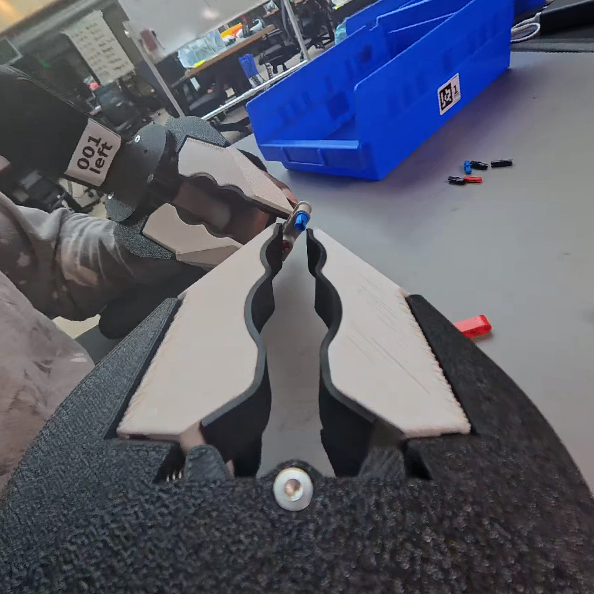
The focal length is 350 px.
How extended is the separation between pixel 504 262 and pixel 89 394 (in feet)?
0.79

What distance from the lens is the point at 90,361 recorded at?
0.31m

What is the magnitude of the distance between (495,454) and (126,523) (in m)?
0.06

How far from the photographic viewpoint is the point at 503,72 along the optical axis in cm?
42.0

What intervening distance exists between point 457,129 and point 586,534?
41.4cm

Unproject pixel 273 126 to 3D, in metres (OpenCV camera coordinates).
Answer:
(-0.033, -0.242, 0.468)

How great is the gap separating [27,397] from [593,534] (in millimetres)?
285

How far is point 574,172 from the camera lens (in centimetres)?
25.5

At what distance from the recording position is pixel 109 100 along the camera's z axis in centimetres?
459.5

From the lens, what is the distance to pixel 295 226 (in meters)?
0.15

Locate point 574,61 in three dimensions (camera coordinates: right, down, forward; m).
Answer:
(0.311, -0.267, 0.366)

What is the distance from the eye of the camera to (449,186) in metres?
0.31

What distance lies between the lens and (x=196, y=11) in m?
1.93

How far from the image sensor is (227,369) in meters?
0.08

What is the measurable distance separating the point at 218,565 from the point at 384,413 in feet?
0.12

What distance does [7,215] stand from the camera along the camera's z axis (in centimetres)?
35.2

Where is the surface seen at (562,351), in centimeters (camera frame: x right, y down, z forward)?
(13.3, 2.5, 17.8)
